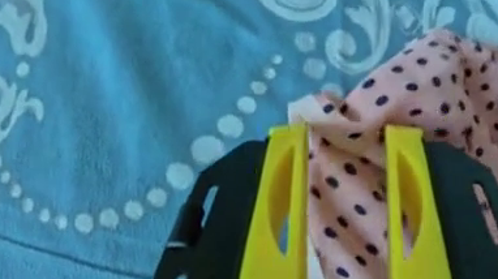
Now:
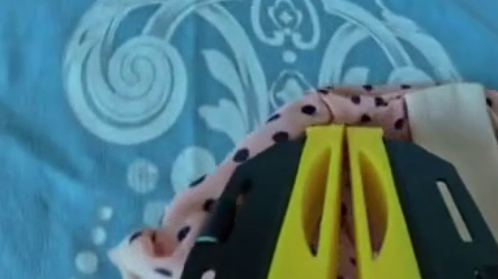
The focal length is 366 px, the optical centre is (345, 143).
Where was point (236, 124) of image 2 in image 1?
[369, 23]
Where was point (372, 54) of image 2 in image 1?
[458, 1]
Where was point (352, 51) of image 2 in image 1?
out of view
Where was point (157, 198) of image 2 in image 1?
[314, 56]
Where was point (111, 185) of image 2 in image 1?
[283, 43]
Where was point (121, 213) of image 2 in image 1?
[288, 61]
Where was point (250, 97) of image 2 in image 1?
[378, 9]
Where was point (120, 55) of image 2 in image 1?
out of view
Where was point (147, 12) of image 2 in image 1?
out of view
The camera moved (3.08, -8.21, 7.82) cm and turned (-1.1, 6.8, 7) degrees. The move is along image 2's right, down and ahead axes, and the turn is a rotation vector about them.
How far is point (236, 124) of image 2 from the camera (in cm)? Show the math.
Same point in image 1: (369, 23)
Lens distortion: small
Corrected for the turn = (369, 23) rotated by (1.1, -6.8, -7) degrees = (310, 16)
Parallax in y = 16 - 124 = -108 px
Pixels from centre = 16 - 143 = -127 px
Depth = (focal length · move down - pixels from centre · move ahead) / parallax = (366 · (-8.21) - (-127) · 7.82) / (-108) = (-3004.86 - (-993.14)) / (-108) = -2011.72 / (-108) = 18.6 cm
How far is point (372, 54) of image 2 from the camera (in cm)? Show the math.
Same point in image 1: (458, 1)
Lens distortion: too large to triangulate
Depth ≈ 22.5 cm
